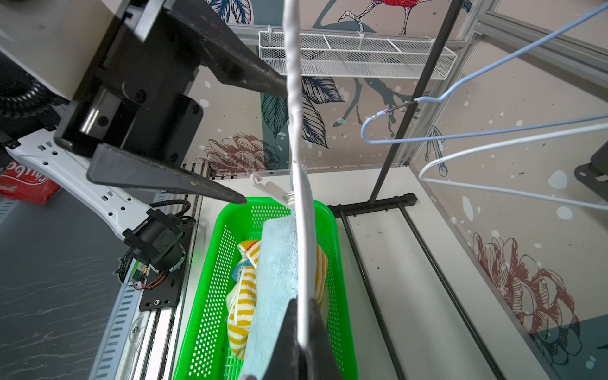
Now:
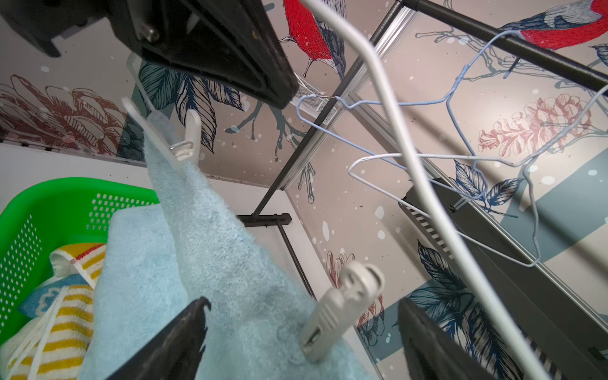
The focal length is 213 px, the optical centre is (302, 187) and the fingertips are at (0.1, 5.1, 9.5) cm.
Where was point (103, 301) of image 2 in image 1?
[257, 281]
